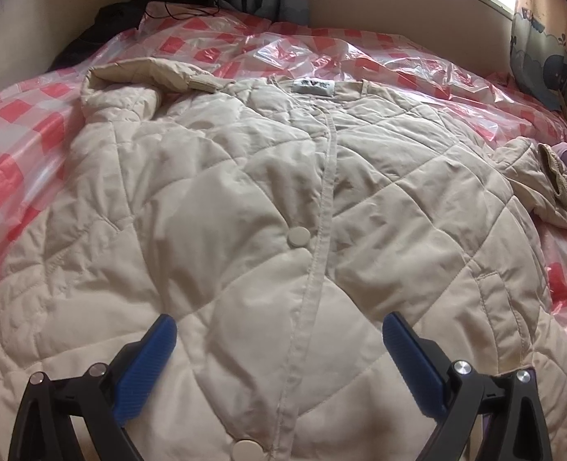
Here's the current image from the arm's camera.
- viewer distance to the beige quilted jacket at column 261, row 234 (millimeters): 161
- the spot at column 413, row 294 camera range (millimeters): 139
- camera-to-spot at column 85, row 114 distance (millimeters): 239
- distance camera to the spot at column 496, row 239 (millimeters): 160
- distant one of the spot at column 299, row 361, the spot at column 98, row 198: spot at column 98, row 198
- far object the spot at column 438, row 319 vs the spot at column 143, row 228: spot at column 143, row 228
